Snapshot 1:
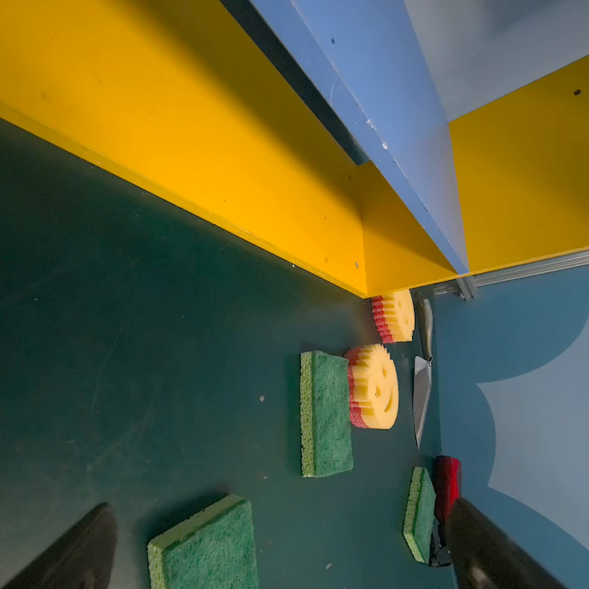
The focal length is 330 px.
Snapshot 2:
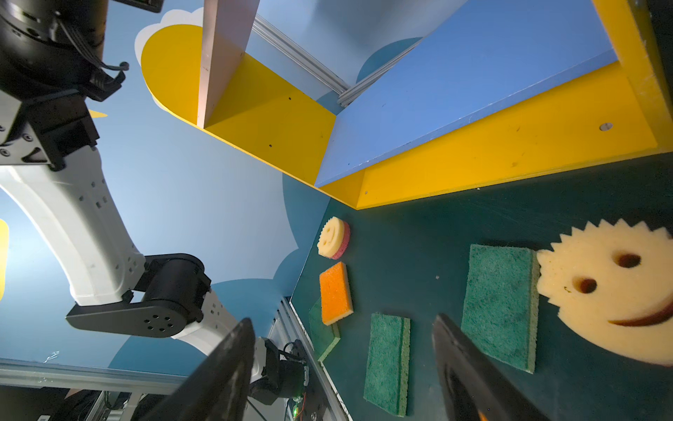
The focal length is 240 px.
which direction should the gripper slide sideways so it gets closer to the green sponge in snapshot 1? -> left
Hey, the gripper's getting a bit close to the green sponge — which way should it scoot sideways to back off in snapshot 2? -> left
